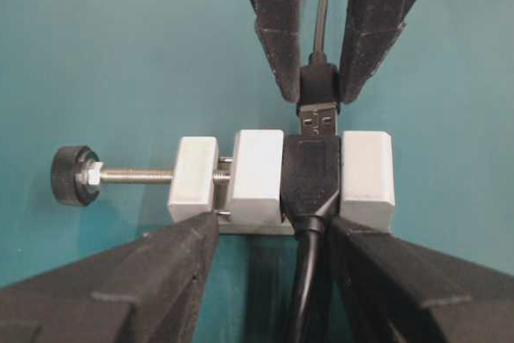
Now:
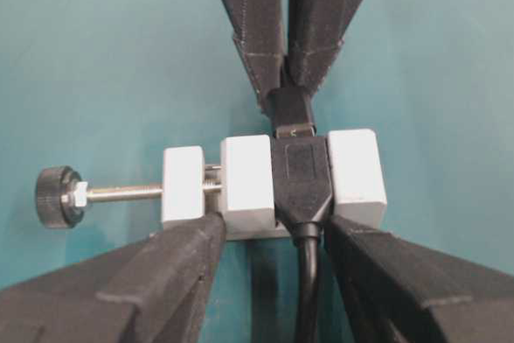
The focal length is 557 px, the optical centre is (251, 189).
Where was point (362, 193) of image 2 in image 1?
moved
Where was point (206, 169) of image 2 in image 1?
moved
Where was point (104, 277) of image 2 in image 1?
on the gripper
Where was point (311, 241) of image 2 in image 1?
moved
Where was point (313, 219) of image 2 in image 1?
moved
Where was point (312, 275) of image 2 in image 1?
moved
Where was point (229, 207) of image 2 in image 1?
moved
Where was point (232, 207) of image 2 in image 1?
moved
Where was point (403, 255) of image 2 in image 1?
on the gripper
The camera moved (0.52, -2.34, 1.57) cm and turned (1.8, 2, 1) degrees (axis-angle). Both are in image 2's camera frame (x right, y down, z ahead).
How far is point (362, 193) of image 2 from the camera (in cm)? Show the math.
Match in image 1: it moved, so can't triangulate
Depth by eye ≈ 14.9 cm
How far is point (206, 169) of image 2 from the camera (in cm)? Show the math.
Match in image 1: it moved, so can't triangulate
Depth by eye ≈ 17.0 cm
